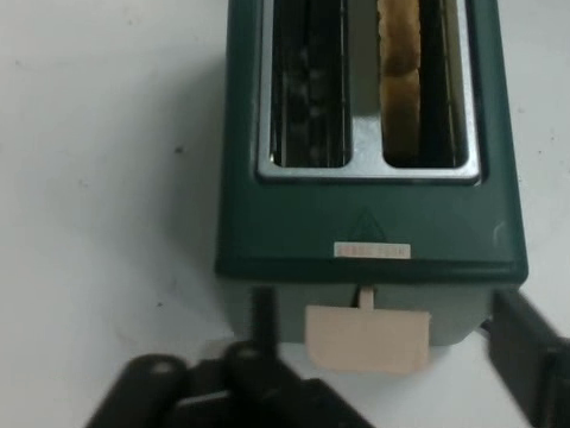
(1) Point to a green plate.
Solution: I can't tell, because I don't see any green plate.
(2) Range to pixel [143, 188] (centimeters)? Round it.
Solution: 48cm
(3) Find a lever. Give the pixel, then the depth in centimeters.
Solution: [368, 338], 31cm
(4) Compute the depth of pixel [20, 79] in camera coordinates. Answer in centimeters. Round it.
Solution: 51cm
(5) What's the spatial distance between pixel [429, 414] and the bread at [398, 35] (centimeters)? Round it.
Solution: 24cm
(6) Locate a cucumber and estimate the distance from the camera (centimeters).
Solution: I can't find the cucumber in this picture.
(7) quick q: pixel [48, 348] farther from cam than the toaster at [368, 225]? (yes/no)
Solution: Yes
